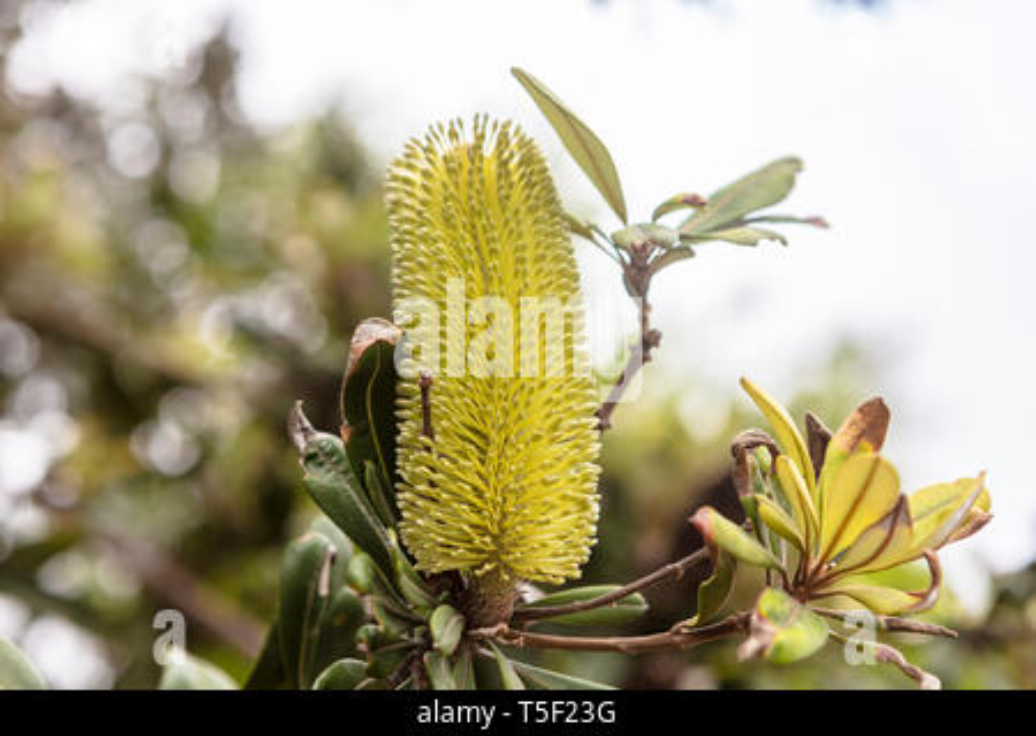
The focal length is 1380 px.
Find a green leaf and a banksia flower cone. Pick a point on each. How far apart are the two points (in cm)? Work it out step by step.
Green leaf: at (371, 410), depth ≈ 42.8 cm
Banksia flower cone: at (489, 362), depth ≈ 39.8 cm
Offset in the image plane ≈ 4.0 cm
Depth offset = 42.8 - 39.8 = 3.0 cm
Total distance = sqrt(offset in the image plane^2 + depth offset^2) = sqrt(4.0^2 + 3.0^2) = 5.0 cm
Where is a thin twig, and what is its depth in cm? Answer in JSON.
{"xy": [618, 642], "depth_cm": 39.8}
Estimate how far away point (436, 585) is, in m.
0.424
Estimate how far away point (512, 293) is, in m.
0.400
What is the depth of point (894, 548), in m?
0.378
